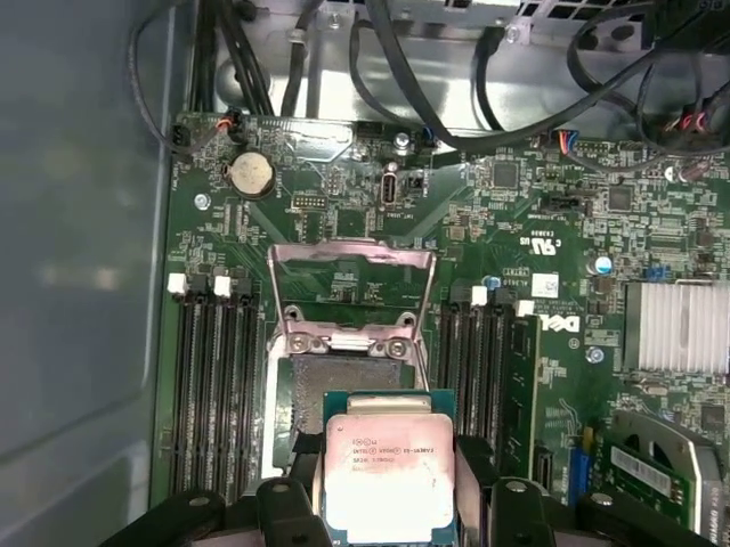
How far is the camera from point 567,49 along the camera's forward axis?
0.712ft

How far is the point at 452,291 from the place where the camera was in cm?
20.3

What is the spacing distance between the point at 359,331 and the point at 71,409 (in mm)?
117

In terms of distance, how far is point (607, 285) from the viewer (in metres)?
0.219

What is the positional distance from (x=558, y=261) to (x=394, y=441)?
0.128 metres

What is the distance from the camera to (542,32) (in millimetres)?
238

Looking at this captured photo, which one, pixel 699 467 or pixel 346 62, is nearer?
pixel 699 467

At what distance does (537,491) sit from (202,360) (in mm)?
161

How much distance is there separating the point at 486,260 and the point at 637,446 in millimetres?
101

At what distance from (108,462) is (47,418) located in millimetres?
50

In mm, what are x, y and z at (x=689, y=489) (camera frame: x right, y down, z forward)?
(110, 71, 150)

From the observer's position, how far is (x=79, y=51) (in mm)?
146

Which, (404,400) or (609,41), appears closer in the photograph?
(404,400)

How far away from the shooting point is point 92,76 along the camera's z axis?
15.5cm

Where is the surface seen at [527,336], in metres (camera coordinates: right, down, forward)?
(0.071, 0.025, 0.196)

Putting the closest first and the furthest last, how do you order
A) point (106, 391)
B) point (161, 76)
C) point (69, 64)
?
point (69, 64) < point (106, 391) < point (161, 76)

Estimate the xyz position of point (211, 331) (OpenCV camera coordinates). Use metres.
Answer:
(-0.072, 0.024, 0.215)

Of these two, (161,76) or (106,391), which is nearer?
(106,391)

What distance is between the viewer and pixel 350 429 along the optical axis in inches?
6.00

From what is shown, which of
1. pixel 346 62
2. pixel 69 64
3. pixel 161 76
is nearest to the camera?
pixel 69 64

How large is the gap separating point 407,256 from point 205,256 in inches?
3.84

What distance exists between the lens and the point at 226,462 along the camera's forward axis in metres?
0.215

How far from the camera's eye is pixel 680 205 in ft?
0.735
